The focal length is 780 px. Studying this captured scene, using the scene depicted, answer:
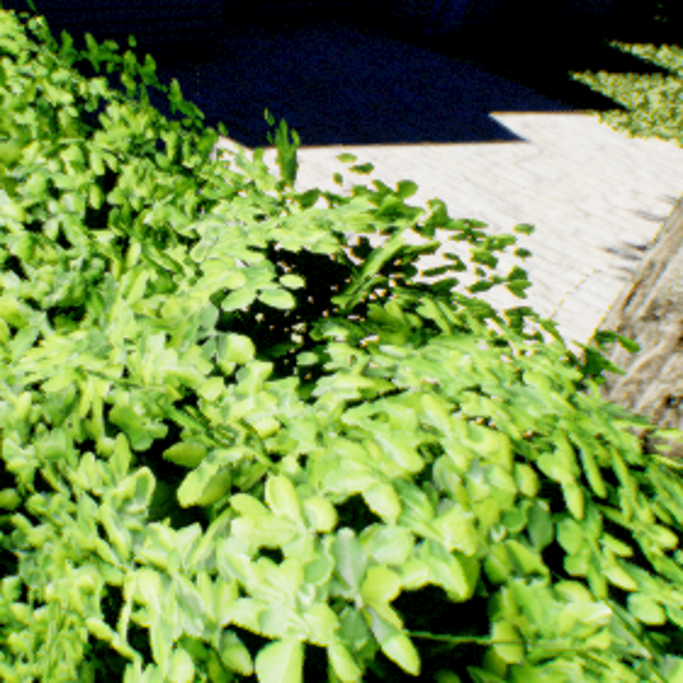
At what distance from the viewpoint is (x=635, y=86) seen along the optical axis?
16918 millimetres

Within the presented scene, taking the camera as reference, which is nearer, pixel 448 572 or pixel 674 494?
pixel 448 572

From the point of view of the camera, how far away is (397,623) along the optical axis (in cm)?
109

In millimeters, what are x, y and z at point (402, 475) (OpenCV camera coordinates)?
(81, 200, 1239)

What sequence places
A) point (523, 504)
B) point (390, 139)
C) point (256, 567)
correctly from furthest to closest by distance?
1. point (390, 139)
2. point (523, 504)
3. point (256, 567)

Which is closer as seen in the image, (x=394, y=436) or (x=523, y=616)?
(x=394, y=436)

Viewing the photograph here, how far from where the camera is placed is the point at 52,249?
1.44 metres

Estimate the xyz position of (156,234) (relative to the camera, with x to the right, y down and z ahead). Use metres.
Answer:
(-0.53, -0.30, 2.11)

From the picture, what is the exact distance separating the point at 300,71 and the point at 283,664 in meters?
11.3

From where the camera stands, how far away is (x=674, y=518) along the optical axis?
62.1 inches

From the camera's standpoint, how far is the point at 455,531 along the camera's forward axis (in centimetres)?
112

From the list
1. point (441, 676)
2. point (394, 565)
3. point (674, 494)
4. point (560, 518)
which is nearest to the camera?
point (394, 565)

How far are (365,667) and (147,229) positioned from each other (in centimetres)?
124

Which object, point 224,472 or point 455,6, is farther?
point 455,6

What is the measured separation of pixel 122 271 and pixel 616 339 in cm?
125

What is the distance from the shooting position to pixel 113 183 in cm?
272

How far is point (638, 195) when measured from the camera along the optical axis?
10.7 meters

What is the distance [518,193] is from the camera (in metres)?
9.51

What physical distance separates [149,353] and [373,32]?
1508 centimetres

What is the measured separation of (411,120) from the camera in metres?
10.8

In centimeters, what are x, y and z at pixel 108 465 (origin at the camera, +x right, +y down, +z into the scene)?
(-42, 22, 135)

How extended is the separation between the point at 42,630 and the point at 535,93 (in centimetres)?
1402

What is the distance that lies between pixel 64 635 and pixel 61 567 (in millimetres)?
158
